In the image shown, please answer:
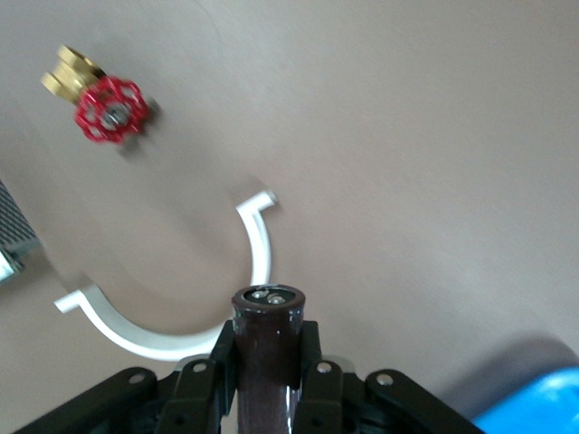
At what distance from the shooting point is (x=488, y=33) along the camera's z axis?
0.820ft

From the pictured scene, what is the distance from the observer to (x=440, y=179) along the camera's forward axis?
0.268 meters

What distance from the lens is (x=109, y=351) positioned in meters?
0.312

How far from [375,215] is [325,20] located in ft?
0.496

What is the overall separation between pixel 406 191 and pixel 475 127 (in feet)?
0.223

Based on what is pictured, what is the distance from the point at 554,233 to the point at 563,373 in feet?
0.338

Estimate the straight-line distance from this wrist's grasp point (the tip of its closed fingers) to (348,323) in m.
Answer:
0.142

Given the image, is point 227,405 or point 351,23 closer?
point 227,405

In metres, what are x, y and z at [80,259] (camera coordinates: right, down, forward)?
(-0.184, 0.034, 0.301)

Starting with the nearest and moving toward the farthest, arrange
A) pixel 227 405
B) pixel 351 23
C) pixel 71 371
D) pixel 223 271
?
pixel 227 405 → pixel 351 23 → pixel 223 271 → pixel 71 371

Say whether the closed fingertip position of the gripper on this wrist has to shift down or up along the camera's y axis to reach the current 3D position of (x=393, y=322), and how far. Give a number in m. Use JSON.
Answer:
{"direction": "down", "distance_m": 0.022}

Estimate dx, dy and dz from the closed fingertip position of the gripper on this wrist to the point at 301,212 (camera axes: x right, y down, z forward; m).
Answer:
(0.018, -0.069, 0.116)

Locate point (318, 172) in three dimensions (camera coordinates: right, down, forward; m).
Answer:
(0.021, -0.038, 0.274)

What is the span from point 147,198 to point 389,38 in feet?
0.741

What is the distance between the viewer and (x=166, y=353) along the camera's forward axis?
0.926ft

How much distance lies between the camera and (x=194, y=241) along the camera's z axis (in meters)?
0.291

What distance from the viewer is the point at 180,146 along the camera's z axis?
11.02 inches

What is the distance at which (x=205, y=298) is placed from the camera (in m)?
0.298

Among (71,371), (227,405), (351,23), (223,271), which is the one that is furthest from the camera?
(71,371)

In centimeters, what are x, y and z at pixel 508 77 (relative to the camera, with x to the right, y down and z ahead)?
(15.8, -10.5, 25.3)

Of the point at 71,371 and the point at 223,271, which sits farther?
the point at 71,371

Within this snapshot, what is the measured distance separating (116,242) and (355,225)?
20.1cm

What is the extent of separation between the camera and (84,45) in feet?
0.899

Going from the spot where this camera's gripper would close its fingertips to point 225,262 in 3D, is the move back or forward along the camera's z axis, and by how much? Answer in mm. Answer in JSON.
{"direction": "forward", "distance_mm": 127}

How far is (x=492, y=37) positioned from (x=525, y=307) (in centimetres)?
20.8

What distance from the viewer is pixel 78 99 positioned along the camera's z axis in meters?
0.264

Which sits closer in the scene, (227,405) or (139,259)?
(227,405)
